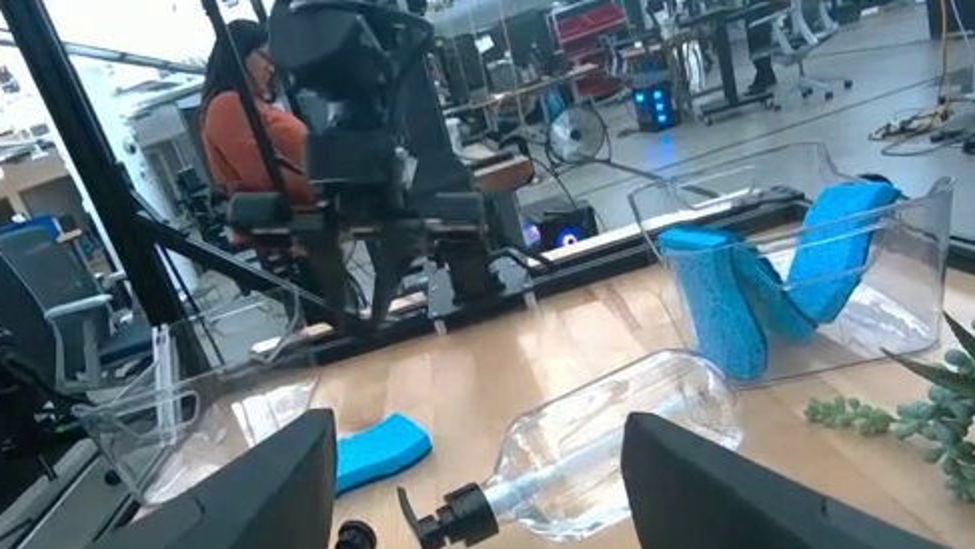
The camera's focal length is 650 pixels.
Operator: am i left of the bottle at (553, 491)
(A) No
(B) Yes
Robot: B
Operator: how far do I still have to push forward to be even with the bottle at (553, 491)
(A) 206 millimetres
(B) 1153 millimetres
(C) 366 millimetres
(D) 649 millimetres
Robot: A
